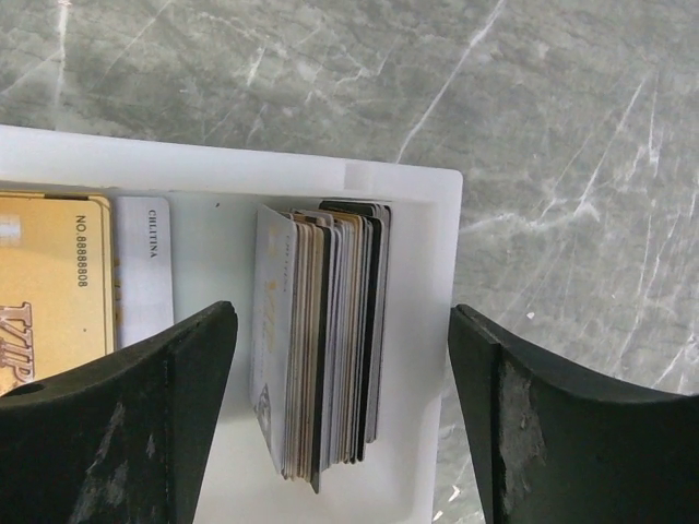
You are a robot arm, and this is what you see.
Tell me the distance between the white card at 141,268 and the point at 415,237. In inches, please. 4.2 in
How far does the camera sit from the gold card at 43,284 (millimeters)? 143 mm
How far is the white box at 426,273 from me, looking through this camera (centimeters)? 13.3 cm
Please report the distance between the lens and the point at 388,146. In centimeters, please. 20.2 cm
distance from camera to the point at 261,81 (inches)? 6.9 in
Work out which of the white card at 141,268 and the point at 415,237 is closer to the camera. the point at 415,237
